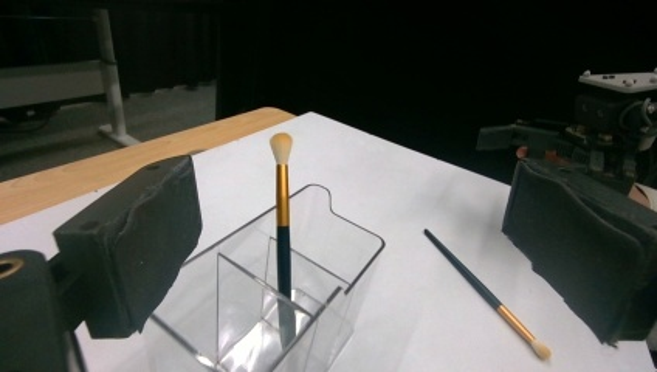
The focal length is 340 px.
Quick one: depth of point x=301, y=183? Roughly is fine.
=> Approximately 43 centimeters
Point x=380, y=303 is how far from the camera? Roughly is fine.
=> Approximately 28 centimeters
Tell me the distance from the viewpoint to point x=399, y=236. Roughly is fine.
=> Approximately 37 centimeters
I'd like to know which is nearer the camera: point x=121, y=22 or point x=140, y=214.
=> Point x=140, y=214
